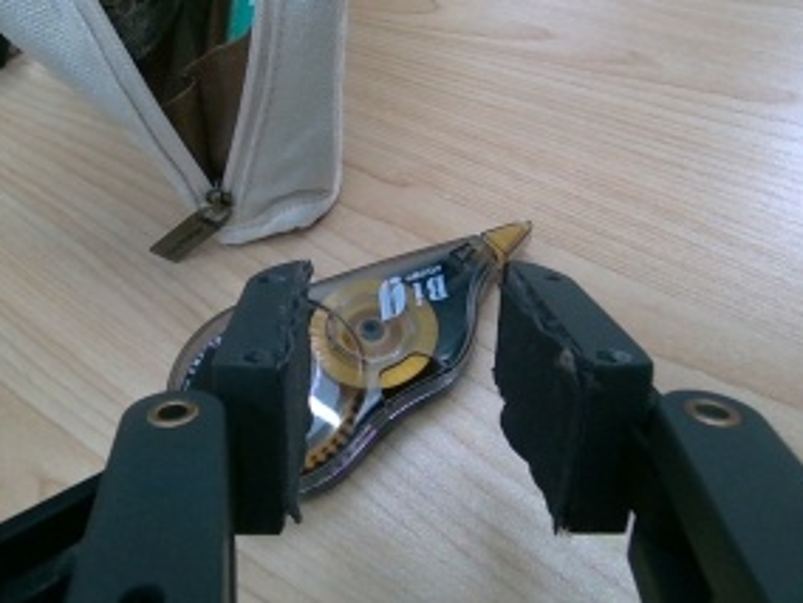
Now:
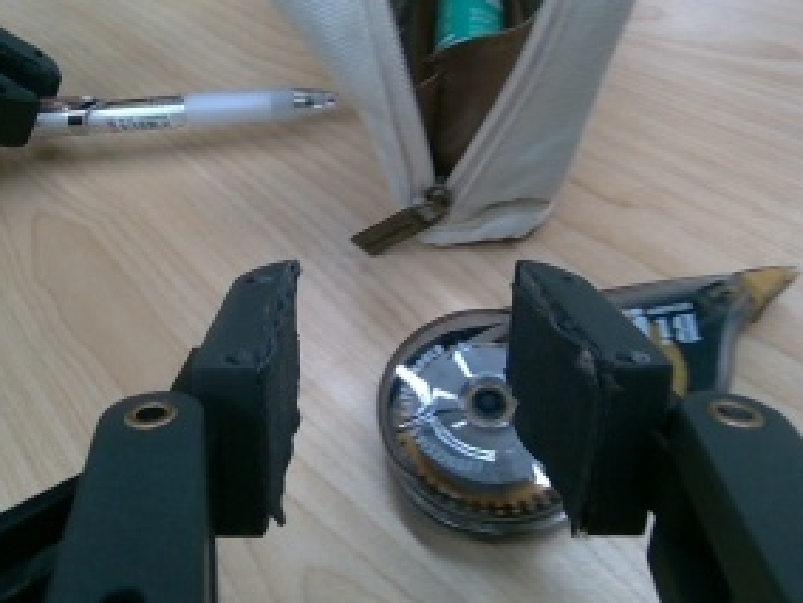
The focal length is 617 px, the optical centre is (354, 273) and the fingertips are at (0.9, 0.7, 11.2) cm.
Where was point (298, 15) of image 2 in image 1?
[33, 46]
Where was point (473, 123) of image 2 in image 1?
[230, 128]
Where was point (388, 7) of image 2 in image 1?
[114, 30]
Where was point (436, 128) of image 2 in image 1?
[206, 135]
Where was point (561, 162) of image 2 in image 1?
[323, 154]
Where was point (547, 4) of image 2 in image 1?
[257, 15]
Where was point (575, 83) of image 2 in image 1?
[308, 82]
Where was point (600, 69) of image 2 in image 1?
[329, 67]
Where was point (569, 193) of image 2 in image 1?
[354, 180]
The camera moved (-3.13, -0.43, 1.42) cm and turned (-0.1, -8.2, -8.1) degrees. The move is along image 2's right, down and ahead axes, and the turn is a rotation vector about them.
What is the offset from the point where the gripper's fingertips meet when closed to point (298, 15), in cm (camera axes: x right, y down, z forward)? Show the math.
Same point in image 1: (33, 46)
Lens distortion: small
Without the rotation = (33, 46) rotated by (0.1, 8.2, 8.1) degrees = (170, 23)
Disparity in x = 170 − 298 = -128 px
Pixels from centre = 170 − 354 = -184 px
Depth = (focal length × move right − pixels from centre × move ahead) ÷ disparity = (617 × (-3.13) − (-184) × 1.42) ÷ (-128) = (-1931.21 − (-261.28)) ÷ (-128) = -1669.93 ÷ (-128) = 13.0 cm
Right of the camera = (x − centre x) × depth ÷ focal length = (298 − 354) × 13.0 ÷ 617 = -1.2 cm
Down from the camera = (y − centre y) × depth ÷ focal length = (15 − 273) × 13.0 ÷ 617 = -5.4 cm
Offset = (right, down, depth) − fingertips = (-1.2, -5.4, 13.0) − (0.9, 0.7, 11.2) = (-2.1, -6.1, 1.8) cm
Between the fingers? no
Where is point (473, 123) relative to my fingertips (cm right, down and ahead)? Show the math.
Same point in image 1: (230, 128)
Lens distortion: small
Without the rotation = (230, 128) rotated by (0.1, 8.2, 8.1) degrees = (341, 120)
Disparity in x = 341 − 473 = -132 px
Pixels from centre = 341 − 354 = -13 px
Depth = (focal length × move right − pixels from centre × move ahead) ÷ disparity = (617 × (-3.13) − (-13) × 1.42) ÷ (-132) = (-1931.21 − (-18.46)) ÷ (-132) = -1912.75 ÷ (-132) = 14.5 cm
Right of the camera = (x − centre x) × depth ÷ focal length = (473 − 354) × 14.5 ÷ 617 = 2.8 cm
Down from the camera = (y − centre y) × depth ÷ focal length = (123 − 273) × 14.5 ÷ 617 = -3.5 cm
Offset = (right, down, depth) − fingertips = (2.8, -3.5, 14.5) − (0.9, 0.7, 11.2) = (1.9, -4.2, 3.3) cm
Between the fingers? no
